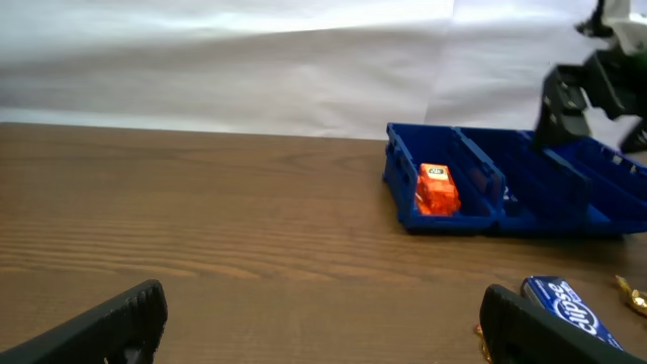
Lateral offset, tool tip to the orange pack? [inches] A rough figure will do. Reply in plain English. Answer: Compared with the fingertips, the orange pack sits off to the side by 5 inches right.
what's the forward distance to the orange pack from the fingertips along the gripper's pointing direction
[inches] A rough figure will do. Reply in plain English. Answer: Measured along the approach axis, the fingertips are short of the orange pack by 11 inches.
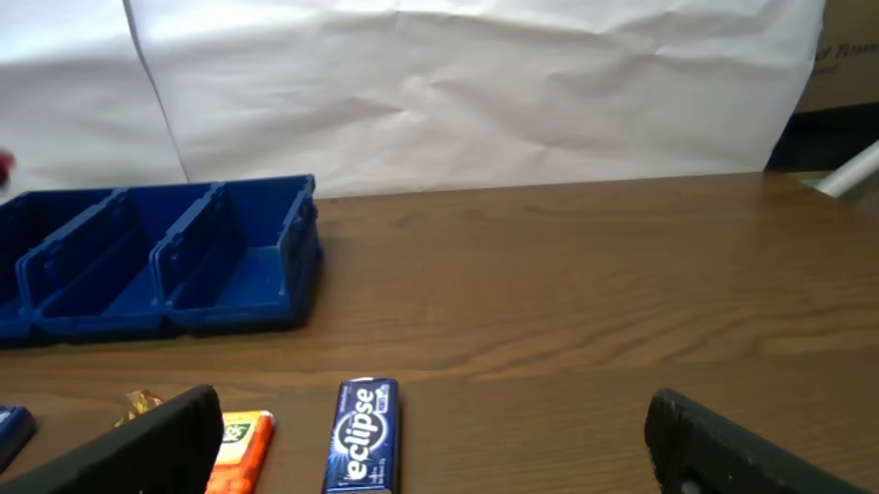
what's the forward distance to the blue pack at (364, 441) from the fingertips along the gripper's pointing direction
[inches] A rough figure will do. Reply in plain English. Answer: Measured along the approach axis, the fingertips are short of the blue pack at (364, 441) by 4 inches.
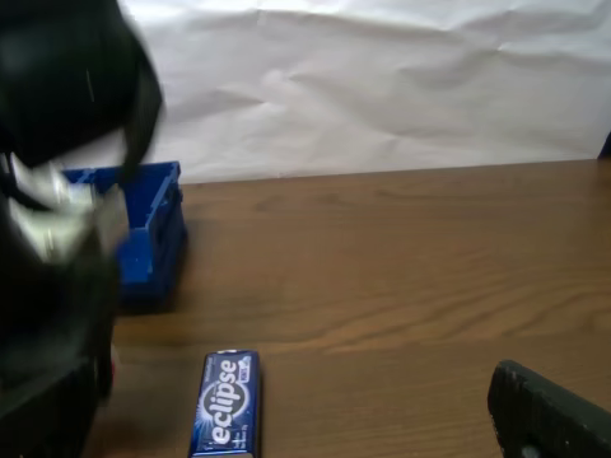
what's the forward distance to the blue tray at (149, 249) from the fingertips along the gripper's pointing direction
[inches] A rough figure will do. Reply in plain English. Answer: Measured along the approach axis, the fingertips are short of the blue tray by 9 inches.
